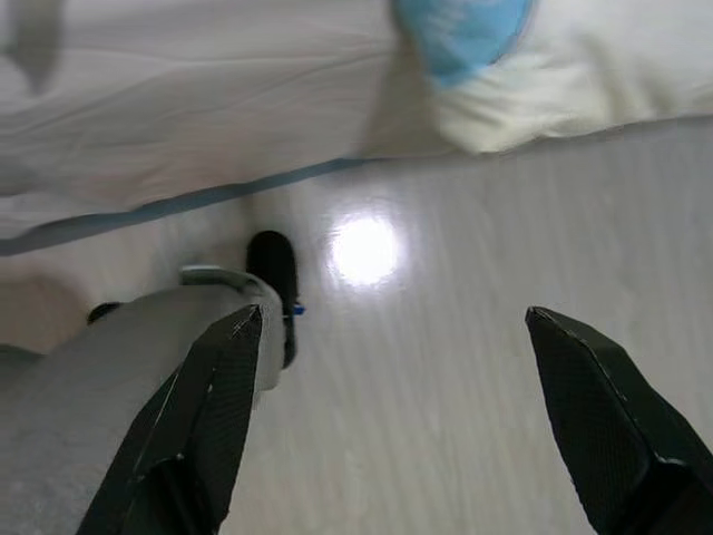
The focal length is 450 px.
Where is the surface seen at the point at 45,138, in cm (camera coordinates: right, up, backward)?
(-19.0, 7.4, -27.2)

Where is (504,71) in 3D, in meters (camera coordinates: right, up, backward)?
(0.062, 0.080, -0.190)

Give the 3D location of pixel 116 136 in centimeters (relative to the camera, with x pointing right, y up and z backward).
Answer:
(-15.7, 8.1, -29.0)

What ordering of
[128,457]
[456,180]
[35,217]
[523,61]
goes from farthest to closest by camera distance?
[456,180], [35,217], [523,61], [128,457]

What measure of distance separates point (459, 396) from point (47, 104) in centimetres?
62.5

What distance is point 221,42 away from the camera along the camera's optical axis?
22.5 cm

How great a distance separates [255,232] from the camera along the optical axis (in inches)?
24.99

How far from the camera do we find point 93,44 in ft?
0.686

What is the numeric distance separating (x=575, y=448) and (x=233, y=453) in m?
0.066

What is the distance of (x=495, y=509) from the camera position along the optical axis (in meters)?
0.705

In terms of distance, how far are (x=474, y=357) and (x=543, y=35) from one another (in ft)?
1.870

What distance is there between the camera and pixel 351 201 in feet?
2.170

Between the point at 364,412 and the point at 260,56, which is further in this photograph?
the point at 364,412

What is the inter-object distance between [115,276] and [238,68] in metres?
0.475

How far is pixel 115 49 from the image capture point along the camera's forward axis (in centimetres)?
21.6

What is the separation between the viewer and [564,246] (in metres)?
0.687

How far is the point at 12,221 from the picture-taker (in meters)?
0.404

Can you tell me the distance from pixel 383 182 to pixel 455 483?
47.8 centimetres

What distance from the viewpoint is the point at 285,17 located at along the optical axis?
8.61 inches

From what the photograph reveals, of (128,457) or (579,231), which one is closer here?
(128,457)

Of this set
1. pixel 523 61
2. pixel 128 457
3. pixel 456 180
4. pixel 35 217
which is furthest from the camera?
pixel 456 180

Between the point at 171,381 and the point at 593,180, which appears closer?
the point at 171,381

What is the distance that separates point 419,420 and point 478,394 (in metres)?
0.100
